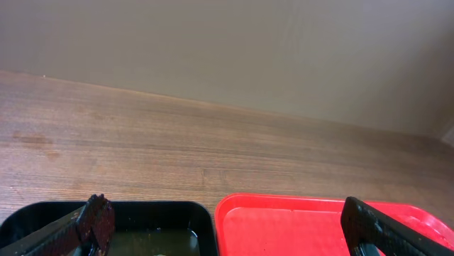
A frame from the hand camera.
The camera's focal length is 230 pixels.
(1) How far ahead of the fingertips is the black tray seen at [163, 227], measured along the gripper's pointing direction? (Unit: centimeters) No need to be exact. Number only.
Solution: 12
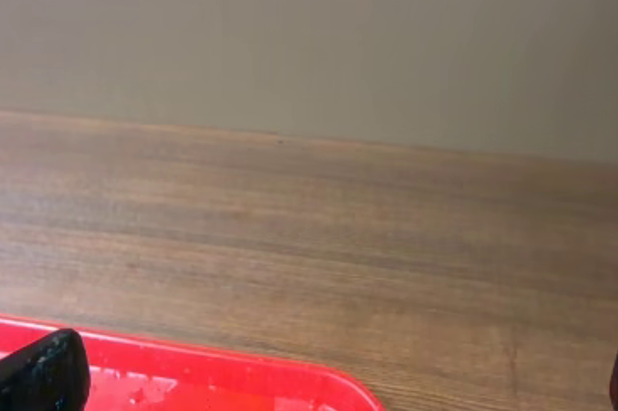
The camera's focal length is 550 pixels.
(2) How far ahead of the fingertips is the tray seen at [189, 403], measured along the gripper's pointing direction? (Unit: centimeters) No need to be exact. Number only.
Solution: 14
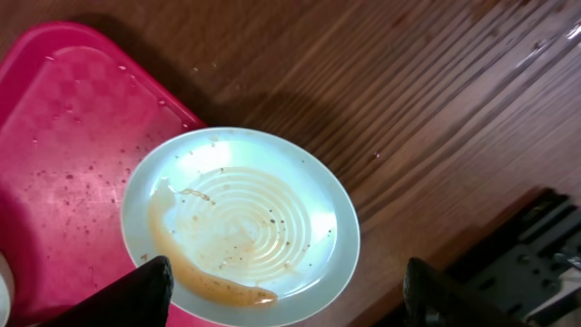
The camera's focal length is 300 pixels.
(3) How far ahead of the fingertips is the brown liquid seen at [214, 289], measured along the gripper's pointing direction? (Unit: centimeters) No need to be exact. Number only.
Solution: 13
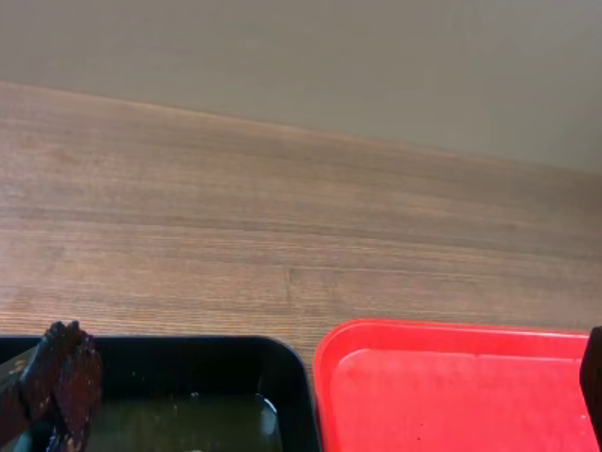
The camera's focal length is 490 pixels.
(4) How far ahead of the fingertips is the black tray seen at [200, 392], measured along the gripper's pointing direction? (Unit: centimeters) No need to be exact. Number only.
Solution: 12
